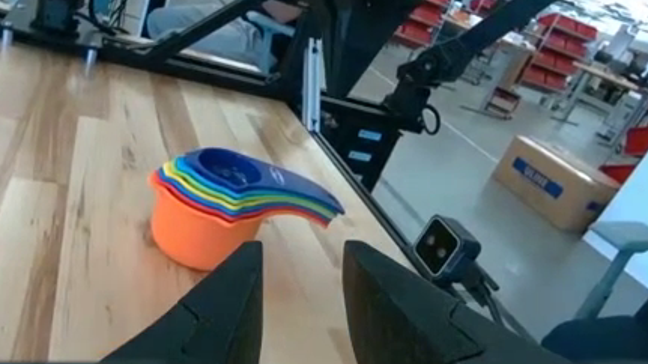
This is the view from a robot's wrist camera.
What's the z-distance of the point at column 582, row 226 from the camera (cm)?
Approx. 366.4 cm.
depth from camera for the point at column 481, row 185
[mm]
Approx. 3815 mm.
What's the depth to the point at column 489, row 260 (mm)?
Approx. 2718 mm.
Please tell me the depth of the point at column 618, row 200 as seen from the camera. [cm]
Approx. 338.3 cm.
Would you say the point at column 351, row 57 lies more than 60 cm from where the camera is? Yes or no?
No.
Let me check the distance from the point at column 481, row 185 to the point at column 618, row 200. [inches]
Approx. 33.4 in.
